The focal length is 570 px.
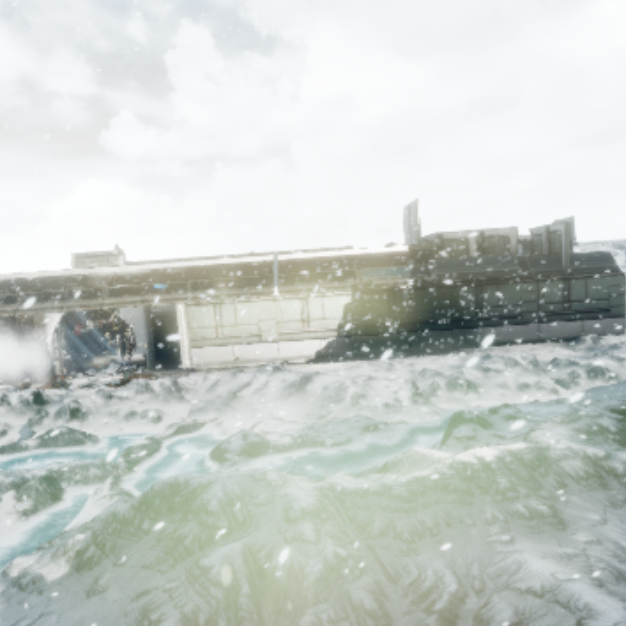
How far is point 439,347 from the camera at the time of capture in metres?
23.6

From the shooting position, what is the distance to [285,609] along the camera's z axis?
642 cm

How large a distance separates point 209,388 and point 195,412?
2142mm

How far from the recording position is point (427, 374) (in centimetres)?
2002

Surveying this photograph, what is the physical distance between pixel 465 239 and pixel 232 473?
19.0 m

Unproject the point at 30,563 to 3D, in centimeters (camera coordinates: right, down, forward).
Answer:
(-465, 415, 897)

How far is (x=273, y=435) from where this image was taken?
51.6 ft

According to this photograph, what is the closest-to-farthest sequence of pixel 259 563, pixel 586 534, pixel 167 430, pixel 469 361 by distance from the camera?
pixel 259 563 → pixel 586 534 → pixel 167 430 → pixel 469 361

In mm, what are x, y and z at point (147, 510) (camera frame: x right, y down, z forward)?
(-2597, 3122, 8639)

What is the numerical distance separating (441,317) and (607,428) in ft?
39.8

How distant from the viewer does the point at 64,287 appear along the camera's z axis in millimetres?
25103

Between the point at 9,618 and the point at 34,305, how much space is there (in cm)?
1822

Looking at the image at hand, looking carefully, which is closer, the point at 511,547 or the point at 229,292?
the point at 511,547

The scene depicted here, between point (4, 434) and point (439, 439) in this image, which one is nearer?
point (439, 439)

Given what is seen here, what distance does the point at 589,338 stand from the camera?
23500 mm

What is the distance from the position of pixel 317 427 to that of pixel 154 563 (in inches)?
341

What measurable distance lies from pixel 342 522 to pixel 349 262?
61.1 ft

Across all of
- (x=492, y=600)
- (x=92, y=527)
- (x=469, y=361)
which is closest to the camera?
(x=492, y=600)

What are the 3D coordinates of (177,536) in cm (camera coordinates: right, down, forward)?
(-194, 323, 787)

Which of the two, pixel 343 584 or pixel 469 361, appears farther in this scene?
pixel 469 361

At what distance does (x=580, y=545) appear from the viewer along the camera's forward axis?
743 centimetres

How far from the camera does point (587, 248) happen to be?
49498 mm

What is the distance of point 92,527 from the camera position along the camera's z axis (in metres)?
9.25
